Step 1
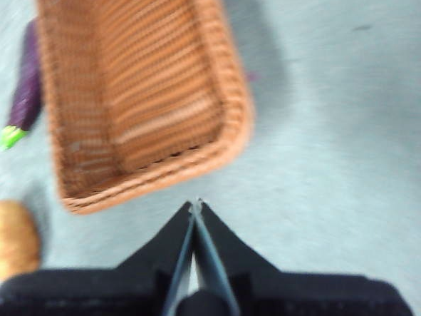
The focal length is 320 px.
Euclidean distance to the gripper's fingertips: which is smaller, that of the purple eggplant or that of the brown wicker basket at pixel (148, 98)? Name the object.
The brown wicker basket
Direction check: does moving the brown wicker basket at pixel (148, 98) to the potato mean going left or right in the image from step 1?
Left
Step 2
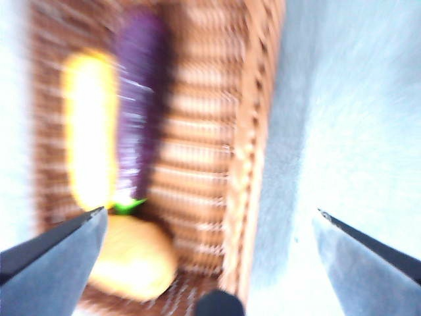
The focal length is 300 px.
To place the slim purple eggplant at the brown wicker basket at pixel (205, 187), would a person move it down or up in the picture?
Down
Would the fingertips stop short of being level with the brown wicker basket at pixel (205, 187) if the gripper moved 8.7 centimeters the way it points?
Yes
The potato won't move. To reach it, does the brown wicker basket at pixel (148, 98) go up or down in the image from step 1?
Down
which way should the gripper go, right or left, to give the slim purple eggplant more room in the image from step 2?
Right
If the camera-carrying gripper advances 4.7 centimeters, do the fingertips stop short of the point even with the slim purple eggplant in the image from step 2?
Yes
